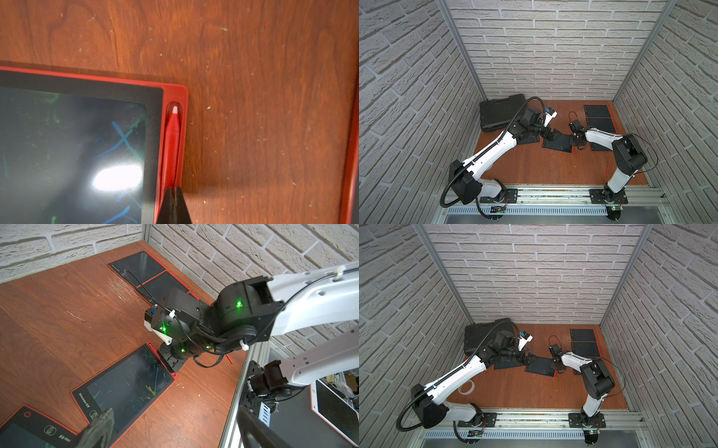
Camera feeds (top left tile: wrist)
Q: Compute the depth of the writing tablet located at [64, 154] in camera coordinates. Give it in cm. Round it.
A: 9 centimetres
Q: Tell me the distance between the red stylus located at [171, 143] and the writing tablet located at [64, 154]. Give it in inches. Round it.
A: 3 inches
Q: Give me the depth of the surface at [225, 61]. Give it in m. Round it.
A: 0.09 metres
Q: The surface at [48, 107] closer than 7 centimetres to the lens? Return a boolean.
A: False
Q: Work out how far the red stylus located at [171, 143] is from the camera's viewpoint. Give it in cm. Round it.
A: 9 centimetres
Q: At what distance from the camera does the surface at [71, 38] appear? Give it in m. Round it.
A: 0.08 metres
